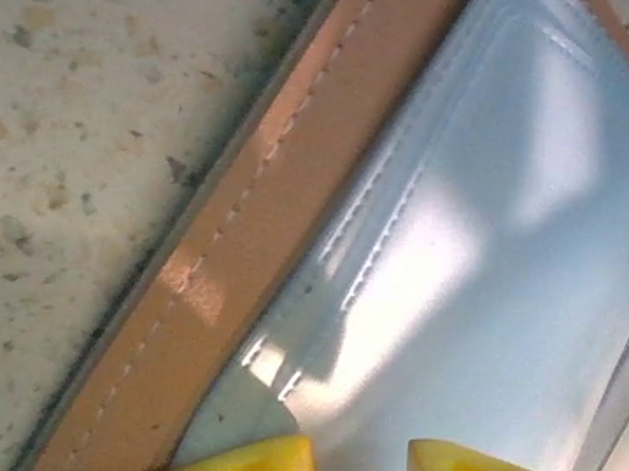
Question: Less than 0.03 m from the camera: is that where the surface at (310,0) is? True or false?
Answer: false

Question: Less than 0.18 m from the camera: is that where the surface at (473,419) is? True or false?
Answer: true

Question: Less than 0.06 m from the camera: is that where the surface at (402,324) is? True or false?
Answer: false

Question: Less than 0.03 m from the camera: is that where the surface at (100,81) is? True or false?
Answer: false

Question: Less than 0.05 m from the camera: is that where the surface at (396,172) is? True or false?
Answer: false

